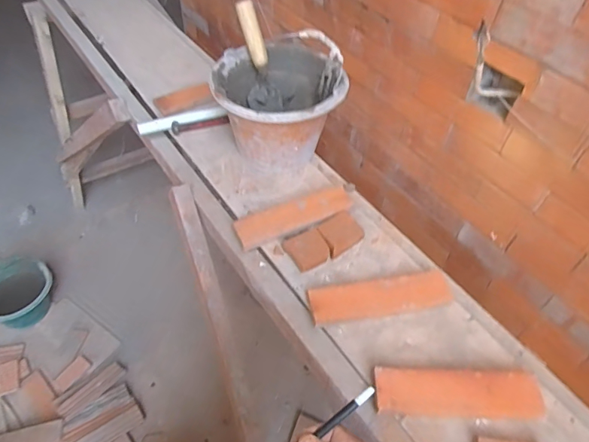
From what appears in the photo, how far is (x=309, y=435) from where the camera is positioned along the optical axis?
448 millimetres

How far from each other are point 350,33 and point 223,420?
1245 millimetres

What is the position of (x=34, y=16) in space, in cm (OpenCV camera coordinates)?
(-84.0, -66.0, 137.3)

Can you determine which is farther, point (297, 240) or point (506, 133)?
point (506, 133)

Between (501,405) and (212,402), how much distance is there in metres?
1.11

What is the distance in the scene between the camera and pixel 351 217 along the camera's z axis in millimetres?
767

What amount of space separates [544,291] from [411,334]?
42.6cm

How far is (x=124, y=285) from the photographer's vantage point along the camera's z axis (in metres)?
1.94

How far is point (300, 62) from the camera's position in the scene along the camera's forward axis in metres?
0.87

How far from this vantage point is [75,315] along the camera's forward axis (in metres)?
1.64

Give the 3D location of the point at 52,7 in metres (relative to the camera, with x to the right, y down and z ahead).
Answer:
(-0.772, -0.679, 1.351)

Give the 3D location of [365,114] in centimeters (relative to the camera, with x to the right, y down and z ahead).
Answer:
(18.5, -28.0, 110.5)

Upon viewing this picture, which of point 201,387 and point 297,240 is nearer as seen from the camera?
point 297,240

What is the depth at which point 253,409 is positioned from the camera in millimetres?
1505

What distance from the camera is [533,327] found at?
93.9 centimetres

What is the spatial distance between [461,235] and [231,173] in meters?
0.56

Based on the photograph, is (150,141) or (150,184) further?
(150,184)

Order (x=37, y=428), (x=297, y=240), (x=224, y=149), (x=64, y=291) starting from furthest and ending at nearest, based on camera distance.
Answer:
(x=64, y=291) > (x=37, y=428) > (x=224, y=149) > (x=297, y=240)

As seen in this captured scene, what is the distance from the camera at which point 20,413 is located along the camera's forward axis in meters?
1.42

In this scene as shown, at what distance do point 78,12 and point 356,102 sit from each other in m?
0.84

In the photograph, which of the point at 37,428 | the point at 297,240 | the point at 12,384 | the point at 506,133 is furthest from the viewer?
the point at 12,384

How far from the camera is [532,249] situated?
866 mm

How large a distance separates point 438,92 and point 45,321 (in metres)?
1.59
